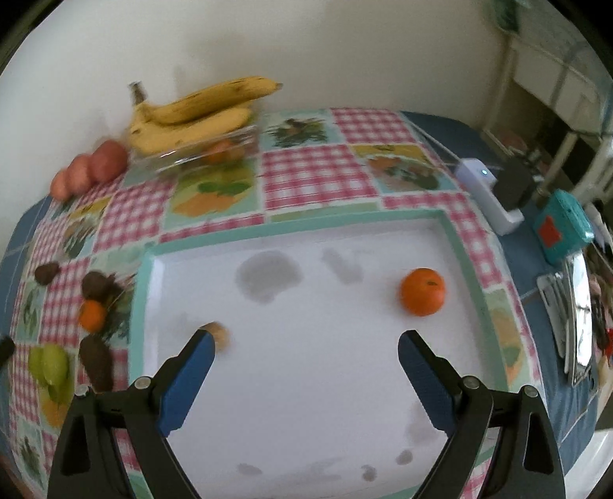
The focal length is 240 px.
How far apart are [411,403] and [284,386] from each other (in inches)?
3.97

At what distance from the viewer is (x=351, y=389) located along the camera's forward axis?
0.156 m

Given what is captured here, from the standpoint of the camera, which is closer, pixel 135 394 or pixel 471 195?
pixel 135 394

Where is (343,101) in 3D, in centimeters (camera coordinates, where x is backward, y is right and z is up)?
(-38.2, 6.7, 27.5)

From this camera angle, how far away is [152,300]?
187 mm

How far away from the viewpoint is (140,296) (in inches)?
6.76

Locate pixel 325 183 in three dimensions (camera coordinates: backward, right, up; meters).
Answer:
(-0.263, 0.022, 0.074)

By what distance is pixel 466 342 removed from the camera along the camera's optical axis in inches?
6.62

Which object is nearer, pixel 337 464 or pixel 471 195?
pixel 337 464

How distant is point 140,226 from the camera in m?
0.243

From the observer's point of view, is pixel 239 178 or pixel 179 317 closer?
pixel 179 317

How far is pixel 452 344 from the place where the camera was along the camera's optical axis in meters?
0.169

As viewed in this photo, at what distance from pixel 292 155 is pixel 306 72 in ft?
0.596

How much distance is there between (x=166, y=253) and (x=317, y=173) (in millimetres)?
187

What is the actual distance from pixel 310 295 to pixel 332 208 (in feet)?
0.309

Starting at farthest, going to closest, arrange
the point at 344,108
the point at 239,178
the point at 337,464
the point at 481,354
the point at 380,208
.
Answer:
the point at 344,108
the point at 239,178
the point at 380,208
the point at 481,354
the point at 337,464

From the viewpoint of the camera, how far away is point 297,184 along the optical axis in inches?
10.39

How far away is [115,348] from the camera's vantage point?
170 mm

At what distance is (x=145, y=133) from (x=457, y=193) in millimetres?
404

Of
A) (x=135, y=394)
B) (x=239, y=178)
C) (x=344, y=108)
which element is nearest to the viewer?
(x=135, y=394)

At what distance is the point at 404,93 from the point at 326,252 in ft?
1.265

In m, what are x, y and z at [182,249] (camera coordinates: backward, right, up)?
(-0.204, -0.115, 0.002)

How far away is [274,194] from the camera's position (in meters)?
0.256
